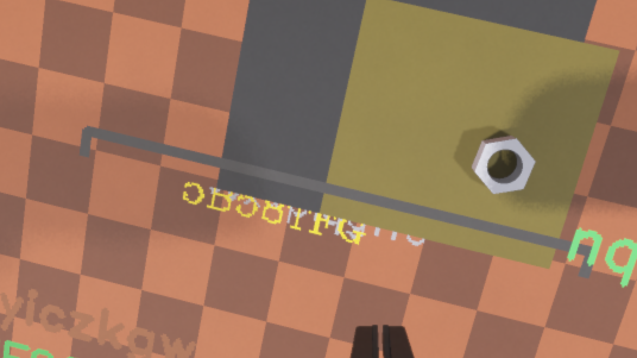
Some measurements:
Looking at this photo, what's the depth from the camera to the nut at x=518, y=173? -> 6.8 in
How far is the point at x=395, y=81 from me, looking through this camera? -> 7.0 in
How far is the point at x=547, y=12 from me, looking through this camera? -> 6.6 in
